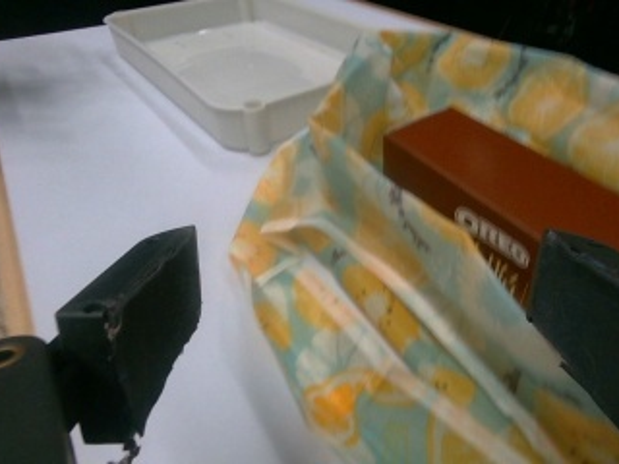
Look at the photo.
Can you tell me whether the spot at pixel (422, 198) or the spot at pixel (314, 31) is closer to the camera? Tell me briefly. The closer one is the spot at pixel (422, 198).
Can you tell me whether the spot at pixel (374, 103) or the spot at pixel (167, 312) is closer to the camera? Tell me briefly. The closer one is the spot at pixel (167, 312).
Can you tell me whether the spot at pixel (227, 341) or the spot at pixel (391, 99) is closer to the camera? Tell me briefly. The closer one is the spot at pixel (227, 341).
Depth reading at the spot at pixel (378, 250), in m? Tell me briefly. Around 0.190 m.
Kindly provide the distance between the spot at pixel (422, 198) and the spot at pixel (378, 250). (Unit: m) Tell me briefly. Just about 0.043 m.
